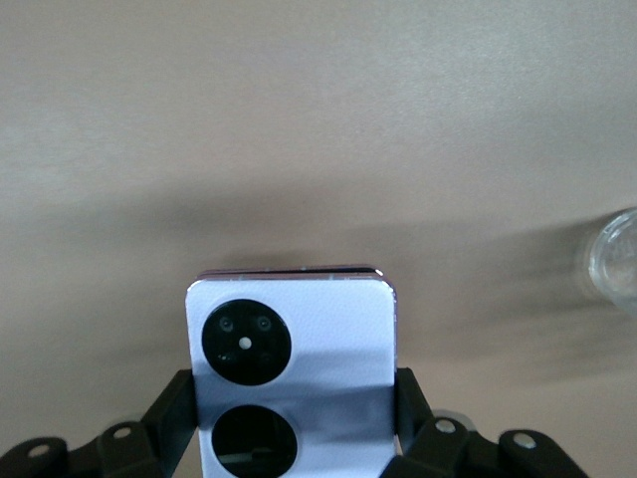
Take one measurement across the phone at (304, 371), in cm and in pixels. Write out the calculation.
Physical span ≈ 6.8 cm
Endpoints: (193, 371), (395, 371)
Apparent span = 395 - 193 = 202 px
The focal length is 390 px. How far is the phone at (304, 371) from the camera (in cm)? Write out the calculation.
Depth = focal length * physical span / apparent span = 390 * 6.8 / 202 = 13.1 cm
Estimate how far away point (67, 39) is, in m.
0.20
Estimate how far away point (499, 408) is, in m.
0.25
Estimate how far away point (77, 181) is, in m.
0.22
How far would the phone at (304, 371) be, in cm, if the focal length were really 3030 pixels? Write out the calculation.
Depth = focal length * physical span / apparent span = 3030 * 6.8 / 202 = 102.0 cm
